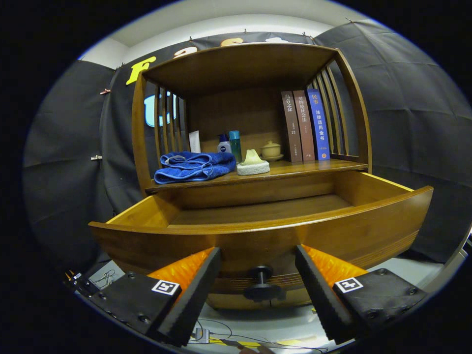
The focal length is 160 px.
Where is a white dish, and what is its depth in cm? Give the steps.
Location: (252, 164)
Edges: (239, 163), (265, 160)
Apparent span = sqrt((265 - 239)^2 + (163 - 160)^2) = 26 px
Actual span: about 6.1 cm
Depth = focal length * actual span / apparent span = 160 * 6.1 / 26 = 37.5 cm
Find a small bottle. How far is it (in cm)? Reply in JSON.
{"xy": [224, 145], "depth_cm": 58.5}
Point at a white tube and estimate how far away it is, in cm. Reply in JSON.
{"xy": [194, 141], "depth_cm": 56.1}
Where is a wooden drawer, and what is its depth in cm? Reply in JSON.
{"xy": [283, 231], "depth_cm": 13.4}
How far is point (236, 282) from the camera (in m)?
0.14
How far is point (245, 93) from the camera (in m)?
0.58
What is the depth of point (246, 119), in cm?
61.2
